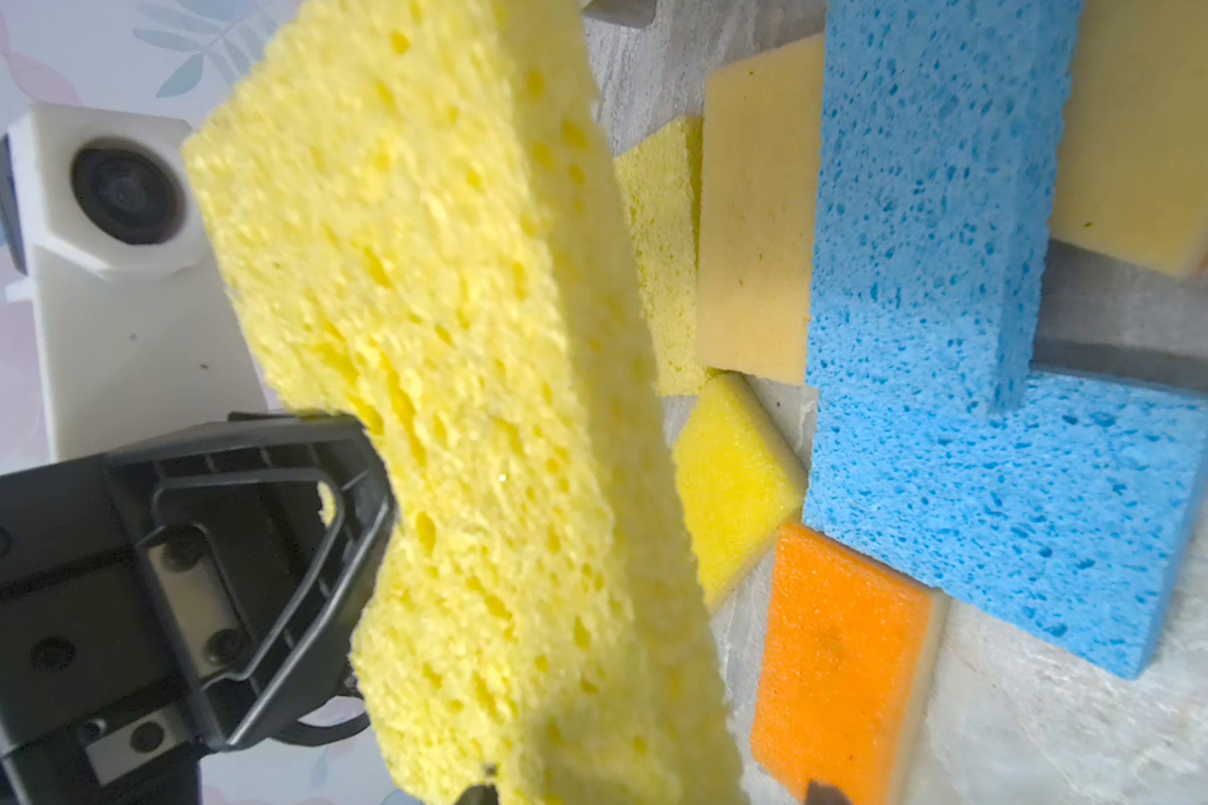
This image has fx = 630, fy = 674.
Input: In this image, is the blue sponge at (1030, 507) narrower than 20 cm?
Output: Yes
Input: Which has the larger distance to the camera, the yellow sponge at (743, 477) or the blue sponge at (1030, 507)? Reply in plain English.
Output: The yellow sponge is the farther one.
